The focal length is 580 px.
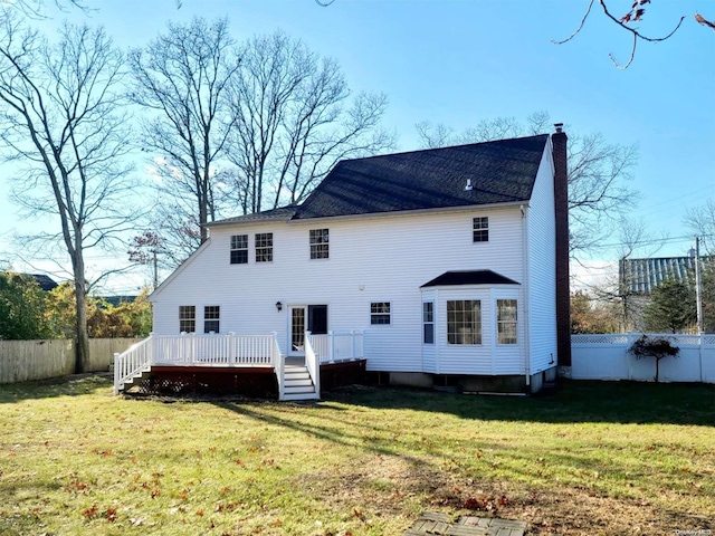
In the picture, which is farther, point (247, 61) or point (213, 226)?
point (247, 61)

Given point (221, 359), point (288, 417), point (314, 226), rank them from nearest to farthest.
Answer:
1. point (288, 417)
2. point (221, 359)
3. point (314, 226)

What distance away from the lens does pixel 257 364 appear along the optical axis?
52.1ft

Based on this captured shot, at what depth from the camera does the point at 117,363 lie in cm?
1652

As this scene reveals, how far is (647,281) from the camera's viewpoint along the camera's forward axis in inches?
1435

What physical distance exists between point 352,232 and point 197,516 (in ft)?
47.2

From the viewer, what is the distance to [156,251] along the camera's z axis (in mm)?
32656

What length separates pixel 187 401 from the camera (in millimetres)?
15070

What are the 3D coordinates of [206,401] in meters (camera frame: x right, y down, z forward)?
(-3.90, 3.44, 15.02)

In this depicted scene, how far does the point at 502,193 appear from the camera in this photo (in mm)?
17859

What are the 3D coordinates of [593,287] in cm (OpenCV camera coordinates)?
(1413, 117, 3484)

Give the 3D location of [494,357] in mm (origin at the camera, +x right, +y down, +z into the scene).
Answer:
(3974, 2612, 16922)

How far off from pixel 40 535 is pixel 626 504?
5.69m

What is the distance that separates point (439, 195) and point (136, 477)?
45.4 ft

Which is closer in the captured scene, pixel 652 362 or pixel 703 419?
pixel 703 419

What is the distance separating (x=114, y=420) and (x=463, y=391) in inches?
384

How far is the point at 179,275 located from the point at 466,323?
10.9 metres

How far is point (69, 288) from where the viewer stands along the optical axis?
30.9 metres

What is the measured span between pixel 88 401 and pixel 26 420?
10.7 feet

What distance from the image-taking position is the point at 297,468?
25.0 feet

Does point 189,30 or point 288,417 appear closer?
point 288,417

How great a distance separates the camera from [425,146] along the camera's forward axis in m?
35.0

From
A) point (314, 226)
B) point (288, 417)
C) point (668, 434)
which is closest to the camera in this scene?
point (668, 434)
